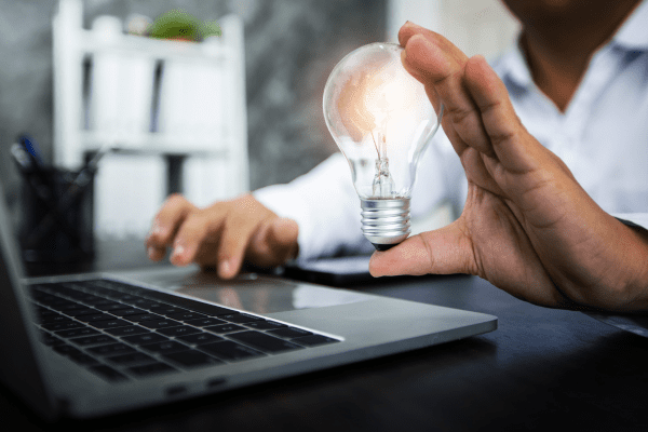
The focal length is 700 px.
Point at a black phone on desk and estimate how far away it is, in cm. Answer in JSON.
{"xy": [332, 270], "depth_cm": 67.5}
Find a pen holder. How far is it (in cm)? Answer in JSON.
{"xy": [57, 215], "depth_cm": 87.5}
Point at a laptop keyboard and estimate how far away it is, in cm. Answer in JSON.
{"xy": [152, 331], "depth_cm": 44.8}
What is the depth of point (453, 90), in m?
0.471
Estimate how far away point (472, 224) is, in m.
0.538
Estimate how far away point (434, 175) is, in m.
1.065
